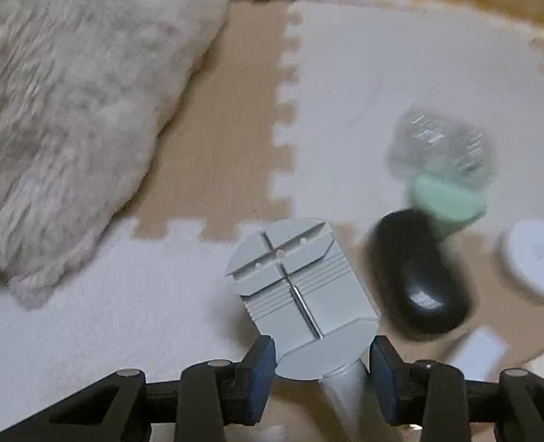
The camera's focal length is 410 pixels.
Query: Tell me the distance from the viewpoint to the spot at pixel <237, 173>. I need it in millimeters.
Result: Estimated at 288 mm.
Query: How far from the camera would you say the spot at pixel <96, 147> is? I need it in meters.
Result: Around 0.220 m.
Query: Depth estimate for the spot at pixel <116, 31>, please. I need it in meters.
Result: I'd say 0.212 m.
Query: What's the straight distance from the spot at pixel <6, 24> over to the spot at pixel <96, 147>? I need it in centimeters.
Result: About 9.0 cm apart.
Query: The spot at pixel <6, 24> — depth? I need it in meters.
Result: The camera is 0.153 m from the spot at pixel <6, 24>.
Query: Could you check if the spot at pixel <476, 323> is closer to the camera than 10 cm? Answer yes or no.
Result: no
